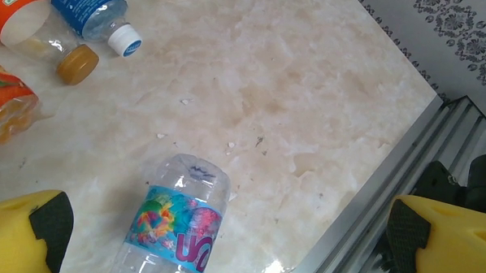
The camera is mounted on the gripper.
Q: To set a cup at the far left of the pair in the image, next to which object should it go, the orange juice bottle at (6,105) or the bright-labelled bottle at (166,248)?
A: the orange juice bottle
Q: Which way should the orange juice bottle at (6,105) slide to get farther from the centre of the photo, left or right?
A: left
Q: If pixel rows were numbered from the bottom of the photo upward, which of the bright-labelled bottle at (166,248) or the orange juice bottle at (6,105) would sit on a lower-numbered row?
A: the bright-labelled bottle
